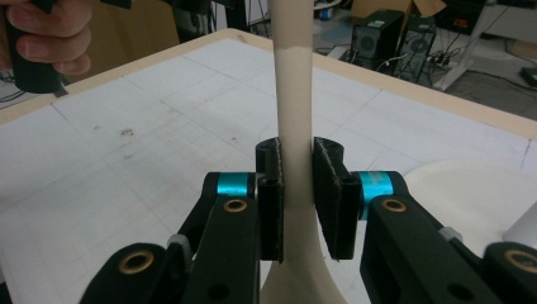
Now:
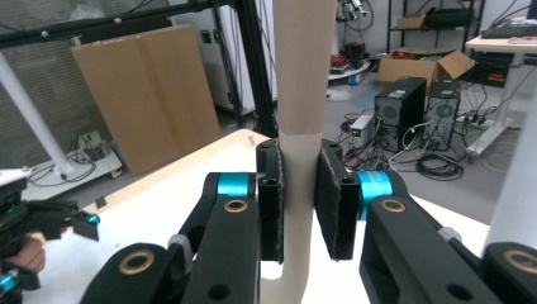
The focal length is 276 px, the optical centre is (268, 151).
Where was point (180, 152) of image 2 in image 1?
hidden
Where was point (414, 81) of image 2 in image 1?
[393, 14]
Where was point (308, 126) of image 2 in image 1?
moved
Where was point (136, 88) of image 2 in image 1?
out of view
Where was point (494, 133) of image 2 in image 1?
[457, 73]
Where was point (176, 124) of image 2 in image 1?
[131, 43]
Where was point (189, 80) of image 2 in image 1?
out of view
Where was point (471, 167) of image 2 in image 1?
hidden
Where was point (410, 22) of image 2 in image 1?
out of view
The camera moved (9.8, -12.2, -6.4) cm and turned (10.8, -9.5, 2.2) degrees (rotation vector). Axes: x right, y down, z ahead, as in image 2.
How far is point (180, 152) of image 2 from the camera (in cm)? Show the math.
In image 1: hidden, so can't triangulate
Depth by eye ≈ 223.3 cm
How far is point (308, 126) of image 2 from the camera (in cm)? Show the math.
In image 1: it moved, so can't triangulate
Depth by eye ≈ 8.4 cm
